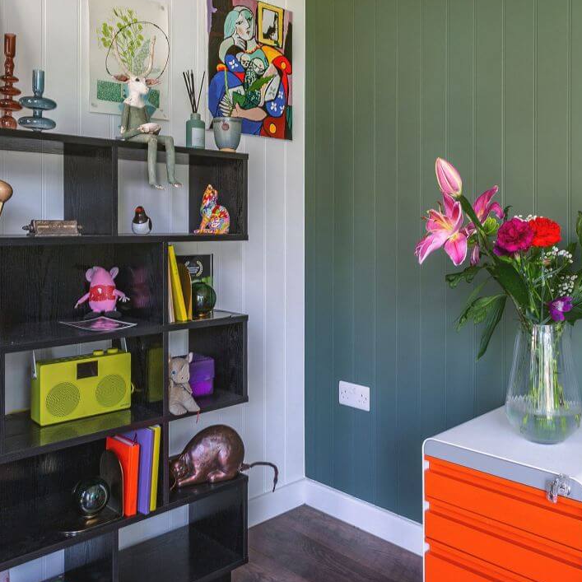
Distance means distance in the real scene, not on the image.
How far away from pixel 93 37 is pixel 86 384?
1.11 meters

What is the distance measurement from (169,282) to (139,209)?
0.82ft

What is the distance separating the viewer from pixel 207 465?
7.05 feet

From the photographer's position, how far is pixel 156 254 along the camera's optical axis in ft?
6.53

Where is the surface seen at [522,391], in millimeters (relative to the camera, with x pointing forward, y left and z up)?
(1678, -608, -264)

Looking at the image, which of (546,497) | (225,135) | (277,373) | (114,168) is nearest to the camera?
(546,497)

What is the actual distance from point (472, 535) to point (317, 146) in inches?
68.4

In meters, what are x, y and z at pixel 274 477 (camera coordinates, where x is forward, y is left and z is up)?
(2.77, 0.07, -0.79)

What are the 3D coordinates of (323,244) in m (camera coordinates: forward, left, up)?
(2.79, -0.14, 0.19)

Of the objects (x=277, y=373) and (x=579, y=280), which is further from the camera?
(x=277, y=373)

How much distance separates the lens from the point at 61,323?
201cm

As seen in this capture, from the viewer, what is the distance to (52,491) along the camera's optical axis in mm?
2091

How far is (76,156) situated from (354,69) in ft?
3.85

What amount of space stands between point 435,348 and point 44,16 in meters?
1.68

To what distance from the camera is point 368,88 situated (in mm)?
2573

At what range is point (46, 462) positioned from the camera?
81.8 inches

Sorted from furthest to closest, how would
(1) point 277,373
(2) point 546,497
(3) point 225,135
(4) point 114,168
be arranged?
(1) point 277,373
(3) point 225,135
(4) point 114,168
(2) point 546,497

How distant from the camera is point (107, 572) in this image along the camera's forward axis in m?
1.90

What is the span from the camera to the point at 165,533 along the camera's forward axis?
7.95 ft

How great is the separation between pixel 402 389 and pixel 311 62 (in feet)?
4.66

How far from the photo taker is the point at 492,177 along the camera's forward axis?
216 cm

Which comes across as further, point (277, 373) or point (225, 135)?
point (277, 373)

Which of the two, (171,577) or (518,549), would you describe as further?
(171,577)
